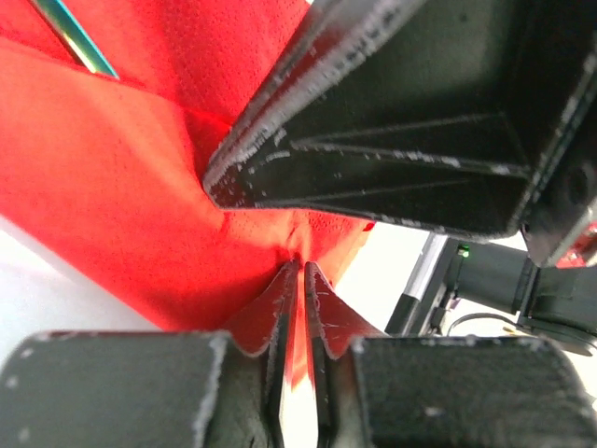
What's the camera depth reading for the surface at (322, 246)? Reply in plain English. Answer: The camera is 6.4 inches from the surface at (322, 246).
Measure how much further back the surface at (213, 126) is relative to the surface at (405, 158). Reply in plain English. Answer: Approximately 1.0 inches.
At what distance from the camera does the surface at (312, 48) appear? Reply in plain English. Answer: The camera is 2.5 inches from the surface at (312, 48).
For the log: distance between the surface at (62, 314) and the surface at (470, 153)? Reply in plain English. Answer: I get 3.9 inches.
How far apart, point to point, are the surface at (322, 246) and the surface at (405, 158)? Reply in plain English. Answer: About 3.6 inches.
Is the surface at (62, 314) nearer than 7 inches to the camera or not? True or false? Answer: True
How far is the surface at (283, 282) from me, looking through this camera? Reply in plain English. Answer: Depth: 4.7 inches.
